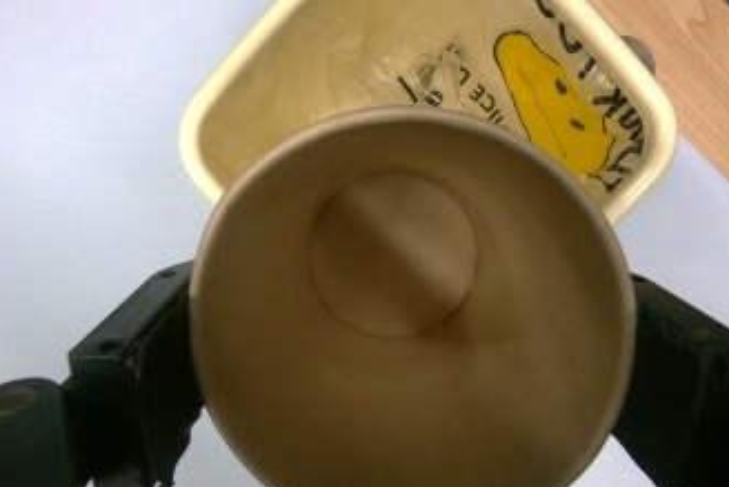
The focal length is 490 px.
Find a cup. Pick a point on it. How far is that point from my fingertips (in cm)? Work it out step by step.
Where the fingertips would meet: pixel (381, 294), depth ≈ 11.2 cm
Cup: pixel (407, 323), depth ≈ 16.0 cm
Forward = object depth - fingertip depth = 16.0 - 11.2 = 4.8 cm
Right of the fingertips ≈ 1.2 cm
Down from the fingertips ≈ 1.2 cm
Total distance = sqrt(forward^2 + right^2 + down^2) = sqrt(4.8^2 + 1.2^2 + 1.2^2) = 5.1 cm
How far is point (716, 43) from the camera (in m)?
0.350
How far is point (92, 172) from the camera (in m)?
0.337
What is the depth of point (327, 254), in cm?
15.6
